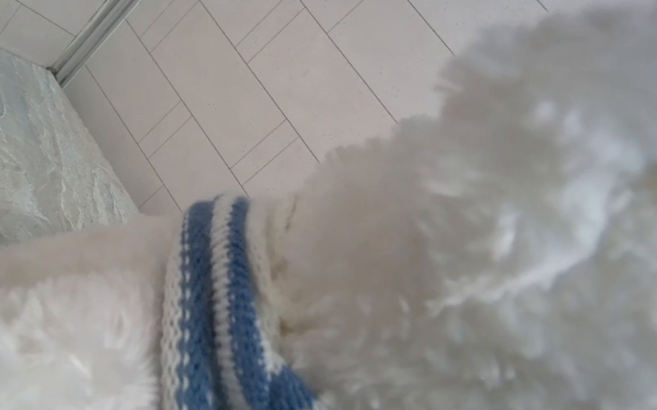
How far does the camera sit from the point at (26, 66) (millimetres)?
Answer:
Approx. 640 mm.
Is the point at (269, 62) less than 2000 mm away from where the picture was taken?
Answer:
Yes.
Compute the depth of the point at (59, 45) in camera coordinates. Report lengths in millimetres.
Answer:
Approx. 736 mm.
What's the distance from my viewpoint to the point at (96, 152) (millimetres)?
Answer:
Approx. 687 mm.
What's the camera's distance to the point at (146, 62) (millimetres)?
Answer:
Approx. 781 mm.
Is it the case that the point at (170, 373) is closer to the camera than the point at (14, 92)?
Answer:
Yes.
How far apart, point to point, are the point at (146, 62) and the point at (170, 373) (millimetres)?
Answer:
Approx. 837 mm.
